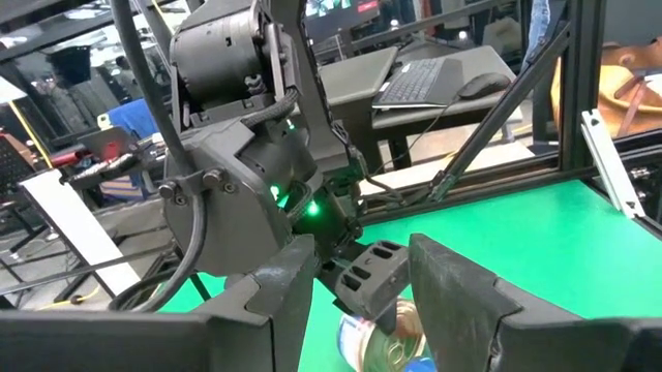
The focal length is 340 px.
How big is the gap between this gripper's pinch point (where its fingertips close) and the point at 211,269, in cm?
11.2

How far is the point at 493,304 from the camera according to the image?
61 mm

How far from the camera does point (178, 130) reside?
0.659ft

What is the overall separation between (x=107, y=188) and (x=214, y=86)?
375.3cm

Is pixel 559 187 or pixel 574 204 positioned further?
pixel 559 187

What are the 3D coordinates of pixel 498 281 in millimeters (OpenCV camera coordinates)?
(35, 20, 71)

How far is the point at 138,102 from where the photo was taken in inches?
102.26

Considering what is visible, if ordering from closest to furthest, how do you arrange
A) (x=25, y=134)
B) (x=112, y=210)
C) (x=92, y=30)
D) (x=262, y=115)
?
(x=262, y=115)
(x=25, y=134)
(x=92, y=30)
(x=112, y=210)

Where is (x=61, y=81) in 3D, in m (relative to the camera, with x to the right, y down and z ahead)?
(-2.739, -1.087, 3.331)

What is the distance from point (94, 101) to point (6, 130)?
199.5 cm

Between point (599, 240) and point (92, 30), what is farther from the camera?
point (92, 30)

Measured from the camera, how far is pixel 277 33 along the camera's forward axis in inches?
8.45

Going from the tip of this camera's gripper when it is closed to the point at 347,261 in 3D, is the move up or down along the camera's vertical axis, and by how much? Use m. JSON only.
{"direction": "down", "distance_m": 0.036}

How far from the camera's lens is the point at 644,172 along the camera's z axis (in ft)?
1.644

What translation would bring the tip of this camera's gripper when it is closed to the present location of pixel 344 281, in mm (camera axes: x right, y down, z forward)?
(-3, 44, 118)

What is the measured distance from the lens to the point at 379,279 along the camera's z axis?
21.1 centimetres

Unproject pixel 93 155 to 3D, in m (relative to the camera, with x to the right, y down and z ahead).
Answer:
(-1.616, -0.226, 2.231)

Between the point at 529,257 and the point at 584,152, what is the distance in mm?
206

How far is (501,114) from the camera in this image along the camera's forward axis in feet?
1.526

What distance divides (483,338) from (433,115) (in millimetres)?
753

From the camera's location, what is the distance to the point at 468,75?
897mm

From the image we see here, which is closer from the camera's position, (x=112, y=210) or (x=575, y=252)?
(x=575, y=252)

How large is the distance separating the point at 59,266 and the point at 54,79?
1899mm

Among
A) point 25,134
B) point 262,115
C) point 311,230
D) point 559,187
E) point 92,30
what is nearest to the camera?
point 262,115

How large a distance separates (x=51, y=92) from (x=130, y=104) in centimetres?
159.7

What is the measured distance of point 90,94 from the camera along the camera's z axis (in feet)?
11.105

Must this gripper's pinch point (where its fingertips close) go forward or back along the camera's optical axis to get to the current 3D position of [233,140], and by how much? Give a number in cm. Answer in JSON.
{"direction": "forward", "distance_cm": 6.1}
